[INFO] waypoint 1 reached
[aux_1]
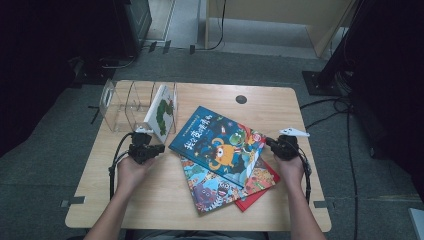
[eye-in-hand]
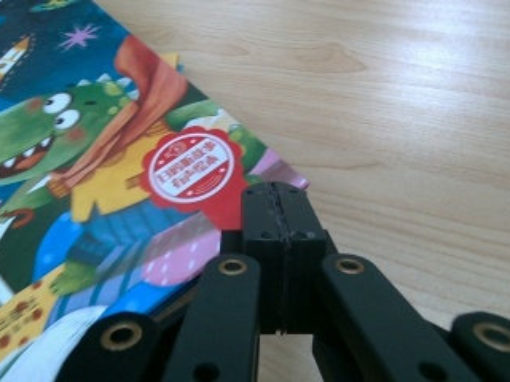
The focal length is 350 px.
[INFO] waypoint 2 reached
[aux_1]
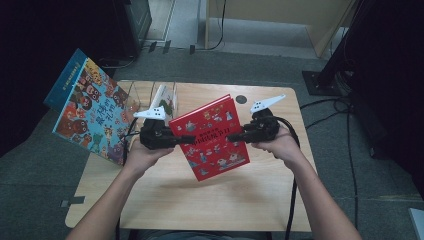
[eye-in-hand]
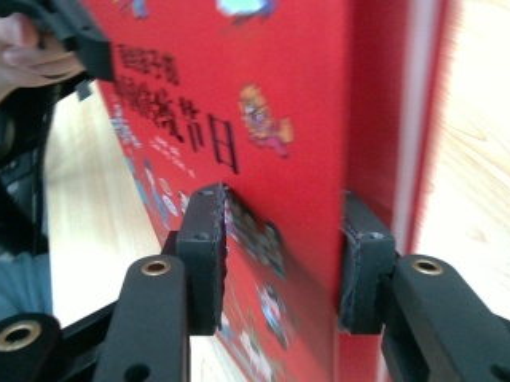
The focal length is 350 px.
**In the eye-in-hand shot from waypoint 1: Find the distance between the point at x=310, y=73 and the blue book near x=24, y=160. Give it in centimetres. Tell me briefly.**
Somewhere around 14.3 cm.

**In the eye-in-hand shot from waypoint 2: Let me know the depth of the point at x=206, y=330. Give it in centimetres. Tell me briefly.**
The point at x=206, y=330 sits about 7.7 cm away.

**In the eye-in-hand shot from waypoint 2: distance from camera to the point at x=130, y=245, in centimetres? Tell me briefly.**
Depth: 34.0 cm.

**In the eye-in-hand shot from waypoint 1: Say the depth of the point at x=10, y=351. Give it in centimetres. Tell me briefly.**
Somewhere near 8.5 cm.

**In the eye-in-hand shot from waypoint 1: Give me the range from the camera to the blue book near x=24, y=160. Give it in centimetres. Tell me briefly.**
Its depth is about 13.4 cm.

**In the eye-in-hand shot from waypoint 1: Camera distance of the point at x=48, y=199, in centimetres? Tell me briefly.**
The camera is 11.8 cm from the point at x=48, y=199.

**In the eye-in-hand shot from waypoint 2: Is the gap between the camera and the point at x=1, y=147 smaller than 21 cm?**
No

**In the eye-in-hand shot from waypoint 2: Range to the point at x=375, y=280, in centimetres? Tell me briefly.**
The depth is 7.5 cm.

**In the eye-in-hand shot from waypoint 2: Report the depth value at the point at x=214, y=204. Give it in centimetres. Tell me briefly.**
Maybe 8.9 cm.

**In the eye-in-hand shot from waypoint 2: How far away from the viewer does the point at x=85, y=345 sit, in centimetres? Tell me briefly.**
Depth: 6.0 cm.

